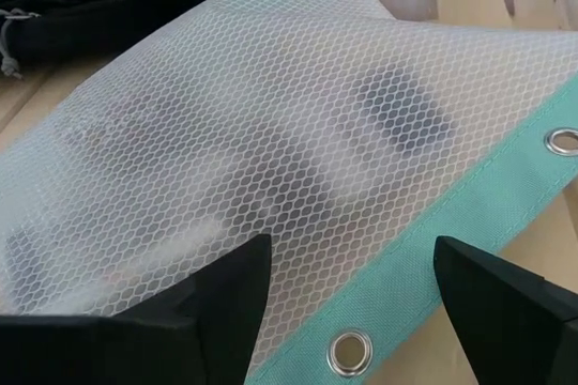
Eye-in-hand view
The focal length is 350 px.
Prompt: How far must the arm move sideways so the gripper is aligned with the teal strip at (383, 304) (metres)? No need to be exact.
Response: It's 0.01 m to the right.

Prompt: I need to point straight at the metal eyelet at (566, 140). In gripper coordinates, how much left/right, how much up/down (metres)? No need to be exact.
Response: The gripper should go 0.08 m to the right and 0.03 m up.

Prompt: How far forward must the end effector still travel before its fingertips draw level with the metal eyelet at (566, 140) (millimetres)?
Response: Approximately 30 mm.

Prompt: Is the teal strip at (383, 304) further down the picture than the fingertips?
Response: Yes.

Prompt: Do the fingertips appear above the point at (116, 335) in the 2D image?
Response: Yes.

